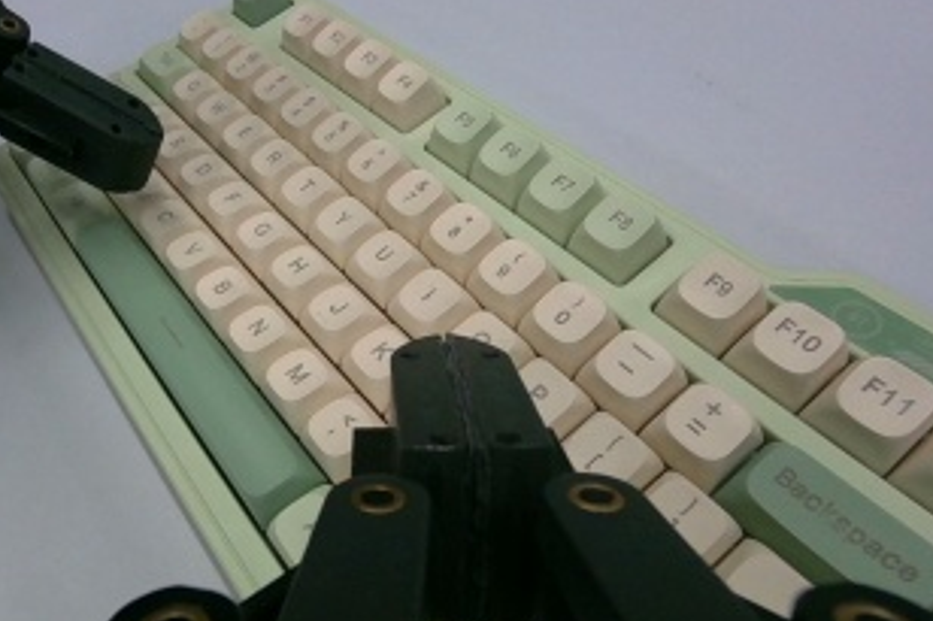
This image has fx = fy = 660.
Question: Any idea how wide the keycap near (828, 528) is? Report lengths in millimetres. Answer in a sentence.
Answer: Edge to edge, the keycap near (828, 528) spans 17 mm.

Question: camera to the keyboard distance pls
Report lengths in millimetres. Answer in a sentence.
Answer: In this image, the depth of the keyboard is roughly 186 mm.

Question: Looking at this photo, what's the depth of the keycap near (828, 528)? Report lengths in millimetres. Answer in a sentence.
Answer: Seen from the camera, the keycap near (828, 528) lies at a depth of 118 mm.

